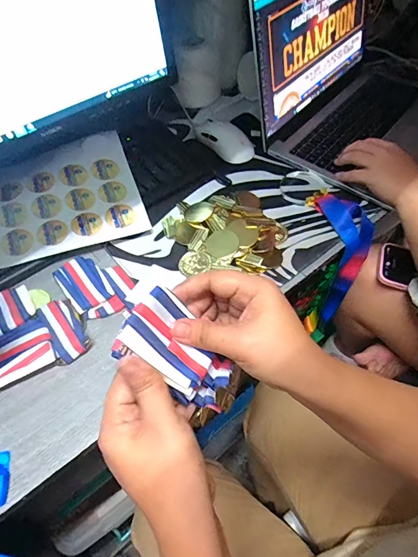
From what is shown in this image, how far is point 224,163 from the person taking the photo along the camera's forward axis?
61.4cm

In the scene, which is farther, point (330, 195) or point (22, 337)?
point (330, 195)

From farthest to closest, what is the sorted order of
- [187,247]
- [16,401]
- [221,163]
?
[221,163] > [187,247] > [16,401]

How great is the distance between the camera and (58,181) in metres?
0.550

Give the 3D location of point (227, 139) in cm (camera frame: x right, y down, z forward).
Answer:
(3.2, -23.1, 62.1)

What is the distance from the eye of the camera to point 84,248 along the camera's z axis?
51.2 cm

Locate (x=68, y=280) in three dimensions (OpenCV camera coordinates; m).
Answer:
(-0.178, 0.003, 0.471)

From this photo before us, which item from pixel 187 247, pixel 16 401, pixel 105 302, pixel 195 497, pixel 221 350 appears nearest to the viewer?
pixel 195 497

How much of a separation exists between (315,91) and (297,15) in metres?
0.140

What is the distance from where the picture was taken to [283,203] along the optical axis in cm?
57.6

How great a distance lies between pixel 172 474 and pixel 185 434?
24 mm

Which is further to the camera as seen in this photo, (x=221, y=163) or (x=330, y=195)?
(x=221, y=163)

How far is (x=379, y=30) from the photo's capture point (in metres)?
0.933

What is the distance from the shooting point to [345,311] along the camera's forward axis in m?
0.658

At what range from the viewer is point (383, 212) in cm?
55.0

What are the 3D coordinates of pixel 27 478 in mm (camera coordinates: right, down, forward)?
(-173, 190, 355)

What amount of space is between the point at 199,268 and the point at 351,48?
0.564 metres

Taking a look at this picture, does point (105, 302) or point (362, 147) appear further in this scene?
point (362, 147)

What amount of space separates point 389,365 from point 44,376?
0.565 m

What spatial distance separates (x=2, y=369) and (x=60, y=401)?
0.072 m

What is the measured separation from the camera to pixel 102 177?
56.6 cm

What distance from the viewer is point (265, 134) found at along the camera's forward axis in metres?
0.611

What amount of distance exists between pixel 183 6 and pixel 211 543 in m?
0.707
